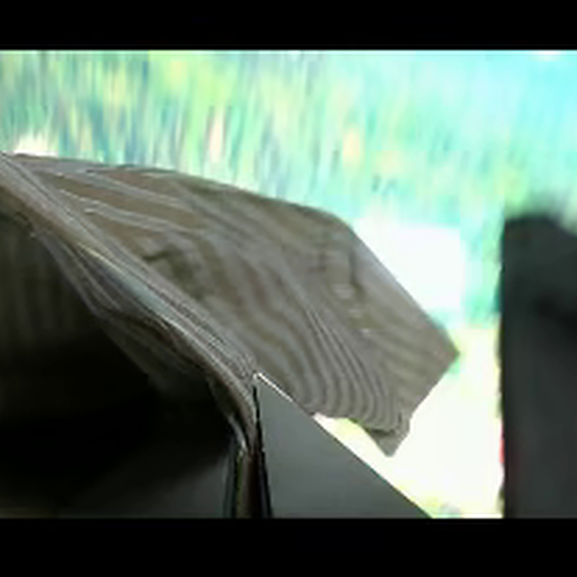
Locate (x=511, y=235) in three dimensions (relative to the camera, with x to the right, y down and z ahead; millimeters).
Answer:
(206, -49, 613)

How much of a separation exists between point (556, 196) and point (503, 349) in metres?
0.163

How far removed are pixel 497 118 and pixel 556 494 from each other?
1.160ft

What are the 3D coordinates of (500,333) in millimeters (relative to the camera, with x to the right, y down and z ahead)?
(188, 40, 584)

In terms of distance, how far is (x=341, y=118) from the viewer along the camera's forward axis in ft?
2.061

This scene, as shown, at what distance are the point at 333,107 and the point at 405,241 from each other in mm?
150

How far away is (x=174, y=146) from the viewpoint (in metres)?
0.594

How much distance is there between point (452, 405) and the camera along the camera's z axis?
557 mm

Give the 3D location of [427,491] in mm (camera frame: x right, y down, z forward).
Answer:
(114, 168, 529)

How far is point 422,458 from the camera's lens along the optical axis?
53.8cm

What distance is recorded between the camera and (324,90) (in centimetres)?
63.6

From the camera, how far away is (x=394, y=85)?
25.51 inches

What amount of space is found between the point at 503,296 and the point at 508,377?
0.073 m

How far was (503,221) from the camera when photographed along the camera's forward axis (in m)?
0.616

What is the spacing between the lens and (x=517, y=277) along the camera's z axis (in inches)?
23.69

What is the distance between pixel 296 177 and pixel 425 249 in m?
0.136

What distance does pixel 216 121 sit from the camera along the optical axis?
608 millimetres

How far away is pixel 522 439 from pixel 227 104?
404 mm
